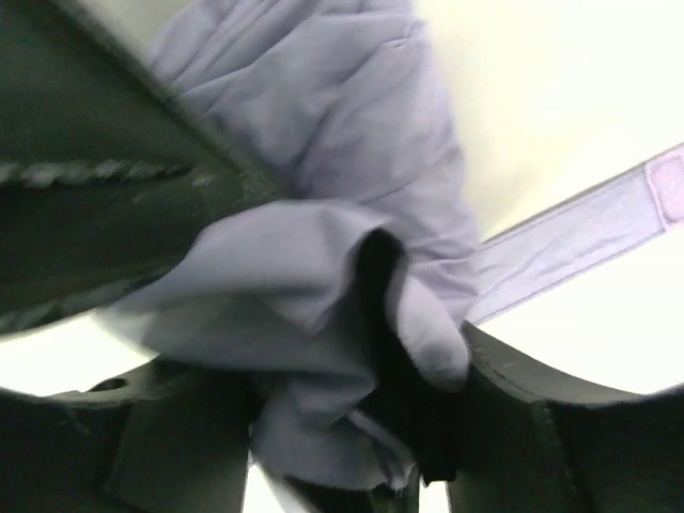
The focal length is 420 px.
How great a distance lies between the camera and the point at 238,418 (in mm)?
115

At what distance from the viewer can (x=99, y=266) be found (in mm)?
87

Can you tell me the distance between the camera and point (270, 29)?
13.0 cm

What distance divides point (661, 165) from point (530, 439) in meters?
0.164

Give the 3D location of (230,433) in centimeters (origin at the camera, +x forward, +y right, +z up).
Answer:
(10.9, -2.9, -4.7)

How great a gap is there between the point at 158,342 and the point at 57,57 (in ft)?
0.202

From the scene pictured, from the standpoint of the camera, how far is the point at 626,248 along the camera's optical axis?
177 millimetres

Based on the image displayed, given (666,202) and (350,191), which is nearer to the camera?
(350,191)

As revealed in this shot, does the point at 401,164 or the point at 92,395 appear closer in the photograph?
the point at 92,395

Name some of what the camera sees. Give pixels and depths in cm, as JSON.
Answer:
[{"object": "lavender closing strap", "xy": [599, 230], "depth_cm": 17.4}]

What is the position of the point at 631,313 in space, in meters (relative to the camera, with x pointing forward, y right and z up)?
(0.182, 0.131, -0.027)

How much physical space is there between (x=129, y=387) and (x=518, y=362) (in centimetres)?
7.6

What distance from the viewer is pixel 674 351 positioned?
7.39 inches

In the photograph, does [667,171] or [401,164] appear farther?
[667,171]

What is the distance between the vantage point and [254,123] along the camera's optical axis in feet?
0.424

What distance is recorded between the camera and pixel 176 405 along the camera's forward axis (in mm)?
76

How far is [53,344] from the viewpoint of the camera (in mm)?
159

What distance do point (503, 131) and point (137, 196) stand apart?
0.135 meters
